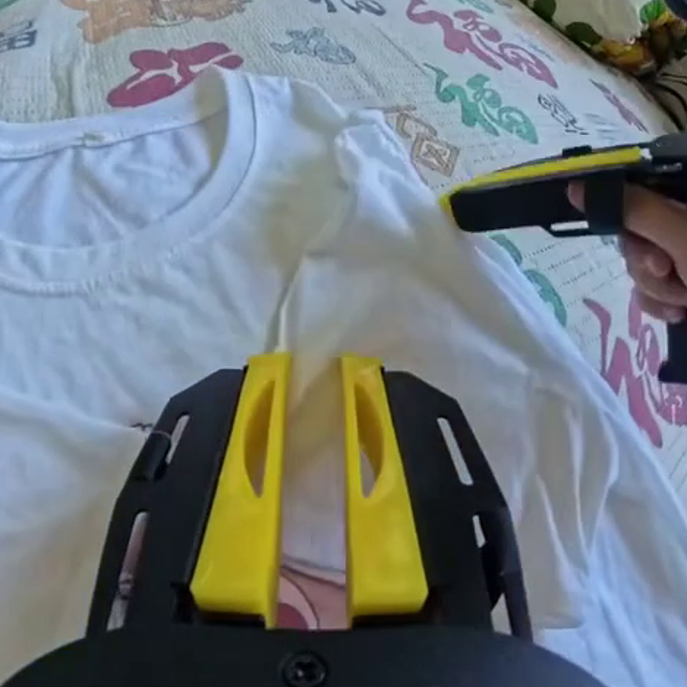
<question>is the spot at [602, 88] further away than 300 millimetres from cam
Return a boolean.</question>
<answer>true</answer>
<question>is the spot at [555, 591] further away than 69 millimetres from cam
Return a boolean.</question>
<answer>true</answer>
<question>is the spot at [129, 31] further away than 100 millimetres from cam
Return a boolean.</question>
<answer>true</answer>
<question>is the spot at [438, 66] further away than 200 millimetres from cam
Return a boolean.</question>
<answer>true</answer>
<question>is the spot at [615, 208] further away than 200 millimetres from cam
Return a boolean.</question>
<answer>false</answer>
<question>is the spot at [649, 359] further away than 110 millimetres from cam
Return a boolean.</question>
<answer>true</answer>
<question>what is distance of the spot at [41, 365] to the camera
Answer in millimetres. Reply in plain English.</question>
<answer>Somewhere near 131 millimetres.</answer>
<question>need distance the spot at [615, 208] to the spot at [438, 66]
Answer in millimetres. Reply in plain English.</question>
<answer>It's about 256 millimetres.</answer>
